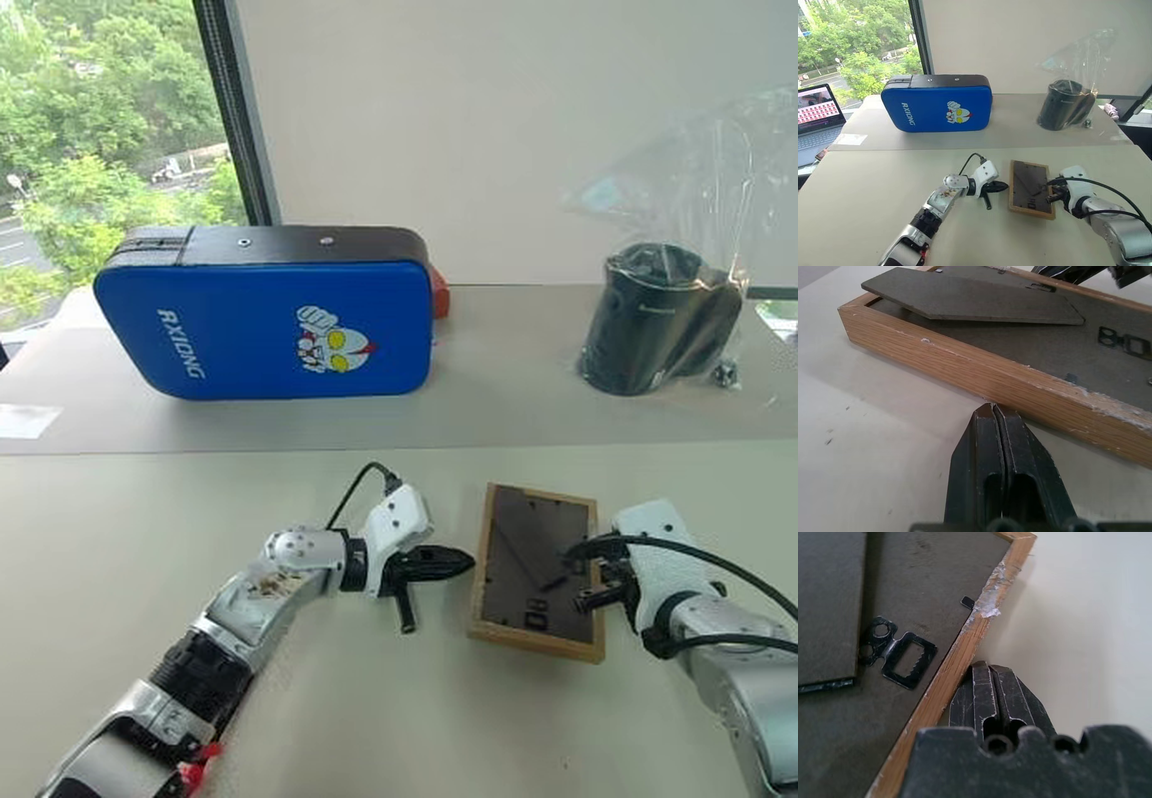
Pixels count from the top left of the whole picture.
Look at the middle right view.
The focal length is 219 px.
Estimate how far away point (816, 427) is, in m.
0.092
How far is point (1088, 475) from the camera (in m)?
0.089
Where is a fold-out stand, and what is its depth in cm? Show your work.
Location: (970, 299)
Opposite edges: (861, 283), (1083, 322)
Span in the image = sqrt((1083 - 861)^2 + (322 - 283)^2) = 225 px
Actual span ≈ 11.7 cm
Distance from the camera = focal length * actual span / span in the image = 219 * 11.7 / 225 = 11.4 cm
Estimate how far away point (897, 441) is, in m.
0.092
